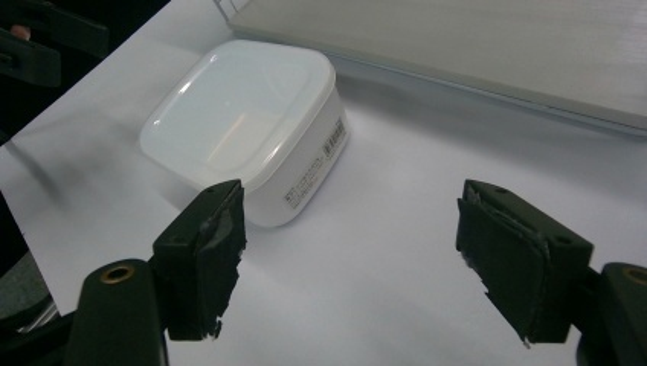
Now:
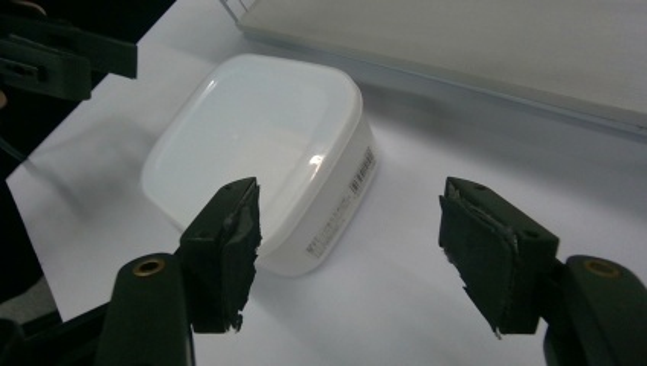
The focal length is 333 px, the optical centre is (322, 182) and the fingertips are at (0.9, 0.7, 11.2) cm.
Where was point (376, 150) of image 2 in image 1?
[345, 122]
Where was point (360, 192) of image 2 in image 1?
[332, 156]
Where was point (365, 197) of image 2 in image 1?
[336, 164]
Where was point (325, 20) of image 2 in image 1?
[307, 22]
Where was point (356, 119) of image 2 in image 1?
[328, 92]
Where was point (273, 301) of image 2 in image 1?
[253, 251]
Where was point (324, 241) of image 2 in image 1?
[299, 194]
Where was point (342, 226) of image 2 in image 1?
[316, 183]
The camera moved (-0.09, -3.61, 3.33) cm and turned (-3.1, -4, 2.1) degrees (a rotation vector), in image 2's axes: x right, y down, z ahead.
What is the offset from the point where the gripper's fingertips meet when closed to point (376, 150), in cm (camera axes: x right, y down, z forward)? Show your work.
Same point in image 1: (345, 122)
Lens distortion: small
With the camera's turn undone = (345, 122) rotated by (3.1, 4, -2.1) degrees = (366, 101)
Parallax in y = 101 - 150 = -49 px
Pixels from centre = 101 - 182 = -81 px
Depth = (focal length × move down - pixels from centre × move ahead) / parallax = (333 × (-3.61) - (-81) × 3.33) / (-49) = (-1202.13 - (-269.73)) / (-49) = -932.4 / (-49) = 19.0 cm
Right of the camera = (x - centre x) × depth / focal length = (376 - 322) × 19.0 / 333 = 3.1 cm
Down from the camera = (y - centre y) × depth / focal length = (150 - 182) × 19.0 / 333 = -1.8 cm
From the fingertips = (right, down, depth) - fingertips = (3.1, -1.8, 19.0) - (0.9, 0.7, 11.2) = (2.2, -2.5, 7.8) cm
Between the fingers? no
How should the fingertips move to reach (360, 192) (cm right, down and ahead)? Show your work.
Same point in image 1: (332, 156)
Lens distortion: small
With the camera's turn undone = (332, 156) rotated by (3.1, 4, -2.1) degrees = (354, 137)
Parallax in y = 137 - 192 = -55 px
Pixels from centre = 137 - 182 = -45 px
Depth = (focal length × move down - pixels from centre × move ahead) / parallax = (333 × (-3.61) - (-45) × 3.33) / (-55) = (-1202.13 - (-149.85)) / (-55) = -1052.28 / (-55) = 19.1 cm
Right of the camera = (x - centre x) × depth / focal length = (360 - 322) × 19.1 / 333 = 2.2 cm
Down from the camera = (y - centre y) × depth / focal length = (192 - 182) × 19.1 / 333 = 0.6 cm
From the fingertips = (right, down, depth) - fingertips = (2.2, 0.6, 19.1) - (0.9, 0.7, 11.2) = (1.3, -0.1, 7.9) cm
Between the fingers? no
